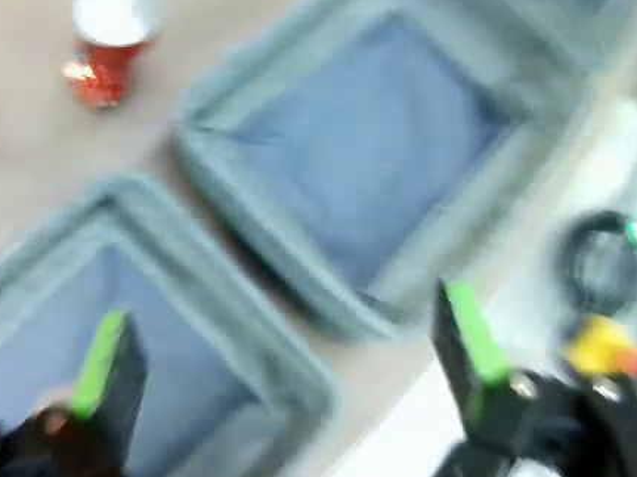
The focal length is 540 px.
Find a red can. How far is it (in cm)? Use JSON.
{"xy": [118, 25], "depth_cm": 30.7}
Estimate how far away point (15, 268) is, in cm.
32.3
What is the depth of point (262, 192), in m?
0.414
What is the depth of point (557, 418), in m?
0.084
